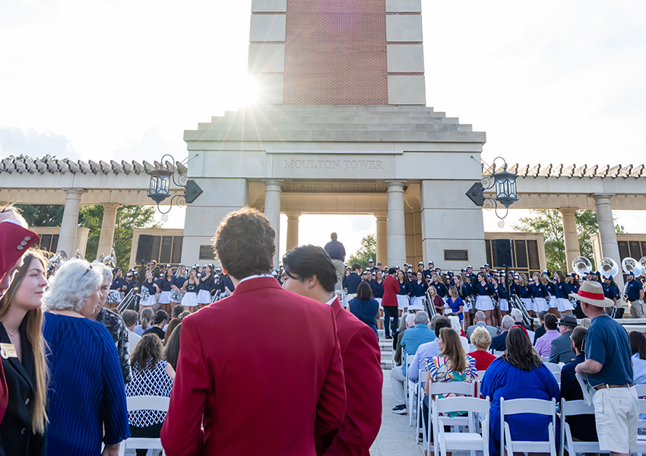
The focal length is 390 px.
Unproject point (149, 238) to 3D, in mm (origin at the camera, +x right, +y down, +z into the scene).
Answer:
(-6517, 385, 14461)

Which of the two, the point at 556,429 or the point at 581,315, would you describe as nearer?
the point at 556,429

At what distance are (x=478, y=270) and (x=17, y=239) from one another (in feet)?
61.2

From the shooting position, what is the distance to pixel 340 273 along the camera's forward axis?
304 inches

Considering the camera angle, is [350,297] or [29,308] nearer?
[29,308]

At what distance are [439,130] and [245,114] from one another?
33.3 feet

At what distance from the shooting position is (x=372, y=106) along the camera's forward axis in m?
21.8

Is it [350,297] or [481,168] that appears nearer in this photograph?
[350,297]

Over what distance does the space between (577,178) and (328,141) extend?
15555 mm

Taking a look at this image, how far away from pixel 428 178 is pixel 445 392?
50.6ft

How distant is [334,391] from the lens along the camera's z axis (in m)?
1.85

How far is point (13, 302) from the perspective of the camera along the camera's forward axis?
2.02 meters

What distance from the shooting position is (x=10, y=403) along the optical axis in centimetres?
182

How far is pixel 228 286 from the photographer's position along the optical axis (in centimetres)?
1495

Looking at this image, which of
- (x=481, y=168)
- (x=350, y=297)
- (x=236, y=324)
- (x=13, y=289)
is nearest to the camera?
(x=236, y=324)

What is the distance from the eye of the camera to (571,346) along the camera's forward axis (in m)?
6.14

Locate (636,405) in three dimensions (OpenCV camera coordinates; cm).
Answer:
(338, 191, 415)

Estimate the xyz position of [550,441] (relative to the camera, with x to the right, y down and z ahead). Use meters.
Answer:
(2.45, 2.30, 4.14)

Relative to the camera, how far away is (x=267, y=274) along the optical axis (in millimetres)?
1955

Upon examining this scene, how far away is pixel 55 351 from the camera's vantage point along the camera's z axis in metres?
2.40

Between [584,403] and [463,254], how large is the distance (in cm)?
1428

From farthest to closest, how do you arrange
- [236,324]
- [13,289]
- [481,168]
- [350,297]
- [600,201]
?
1. [600,201]
2. [481,168]
3. [350,297]
4. [13,289]
5. [236,324]

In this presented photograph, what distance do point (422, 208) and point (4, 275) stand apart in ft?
61.2
